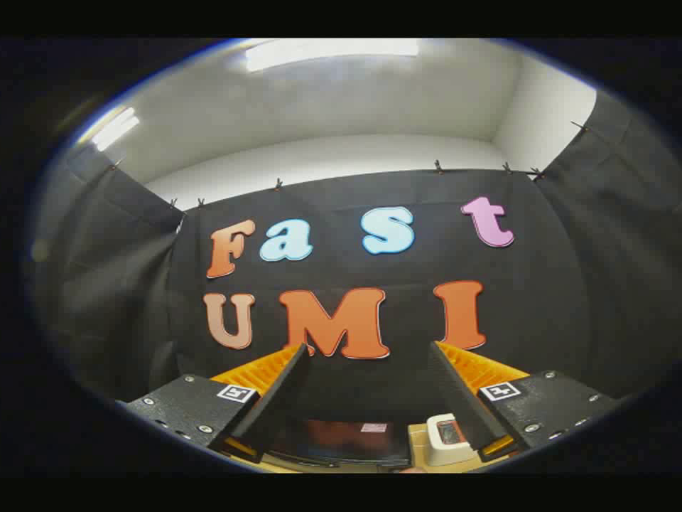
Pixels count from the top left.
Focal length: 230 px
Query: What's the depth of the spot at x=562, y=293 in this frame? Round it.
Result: 58 centimeters or so.
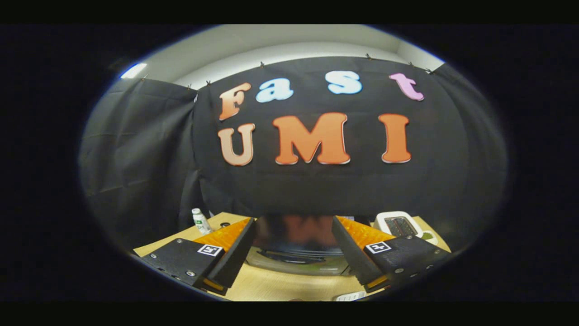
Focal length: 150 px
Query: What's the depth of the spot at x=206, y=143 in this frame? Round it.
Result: 97 centimeters or so.
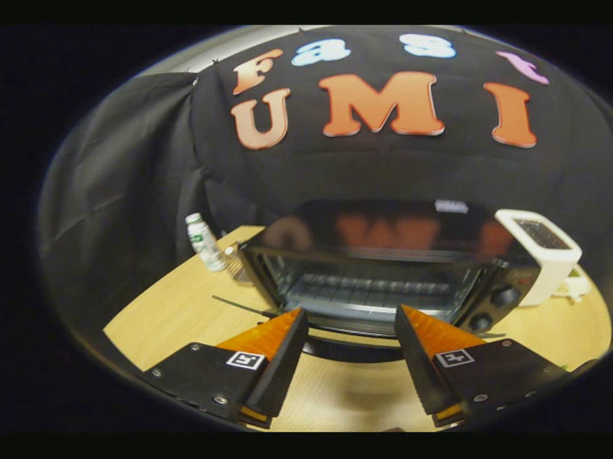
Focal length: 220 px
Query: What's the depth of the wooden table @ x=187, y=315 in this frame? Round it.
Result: 45 centimeters or so.
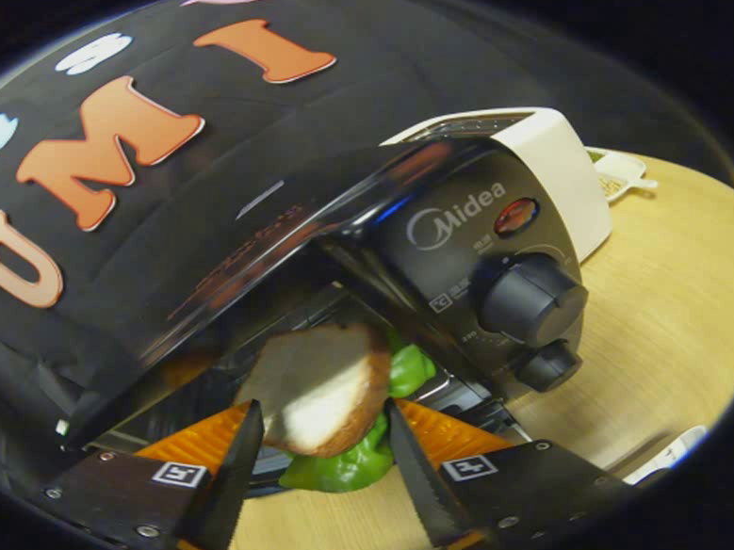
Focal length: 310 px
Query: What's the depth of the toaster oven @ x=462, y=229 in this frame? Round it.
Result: 9 centimeters or so.
